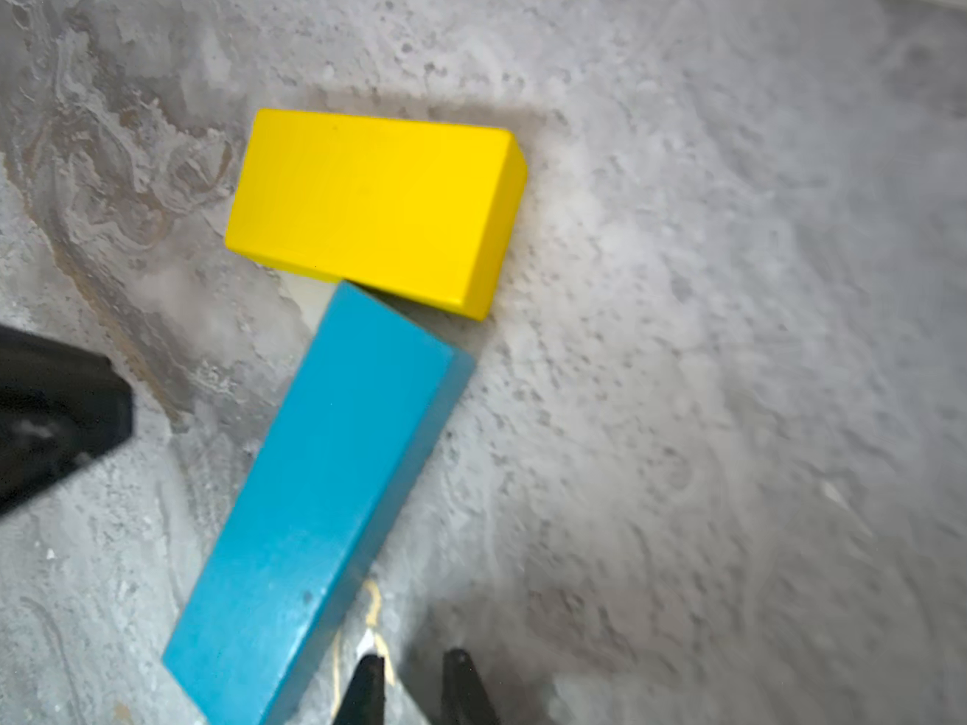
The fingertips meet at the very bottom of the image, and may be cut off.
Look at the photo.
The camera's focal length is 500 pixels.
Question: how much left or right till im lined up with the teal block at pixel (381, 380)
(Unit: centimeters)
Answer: left by 0.8

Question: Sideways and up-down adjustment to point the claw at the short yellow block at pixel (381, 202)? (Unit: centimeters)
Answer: left by 0.8, up by 7.7

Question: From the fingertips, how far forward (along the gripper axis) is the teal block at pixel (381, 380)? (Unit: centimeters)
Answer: 2.0

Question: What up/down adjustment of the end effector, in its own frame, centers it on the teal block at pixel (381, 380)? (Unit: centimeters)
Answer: up by 5.1

